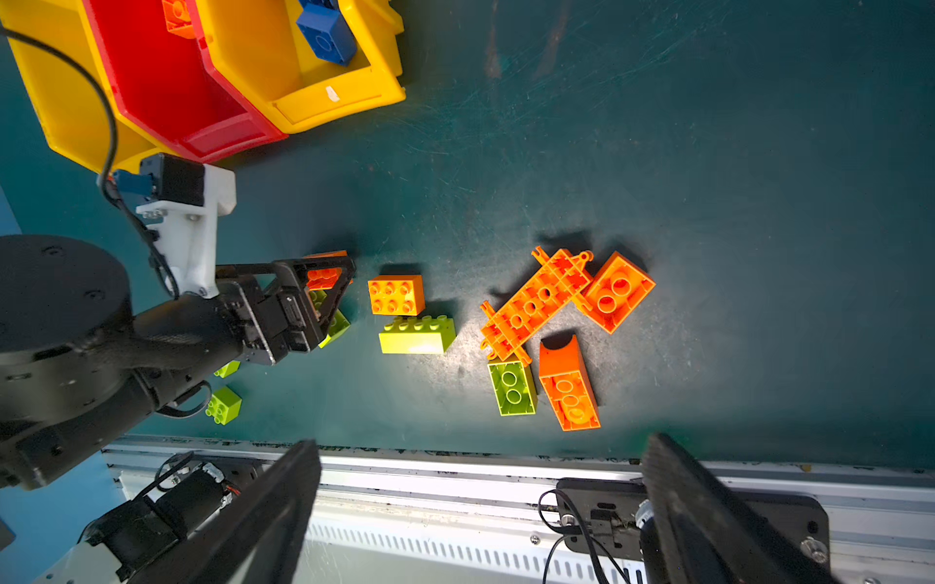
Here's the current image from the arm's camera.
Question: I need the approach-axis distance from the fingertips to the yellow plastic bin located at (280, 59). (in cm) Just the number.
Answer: 26.3

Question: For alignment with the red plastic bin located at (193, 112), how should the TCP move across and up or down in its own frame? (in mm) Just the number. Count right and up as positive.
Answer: -266, 72

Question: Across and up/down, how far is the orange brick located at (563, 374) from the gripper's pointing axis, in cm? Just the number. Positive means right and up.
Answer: 7.3, -9.1

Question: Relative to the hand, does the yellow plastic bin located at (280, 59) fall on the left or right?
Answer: left

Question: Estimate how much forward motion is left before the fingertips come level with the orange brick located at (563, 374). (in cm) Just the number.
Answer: 12.7

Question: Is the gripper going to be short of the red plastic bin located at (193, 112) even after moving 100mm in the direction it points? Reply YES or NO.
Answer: YES.

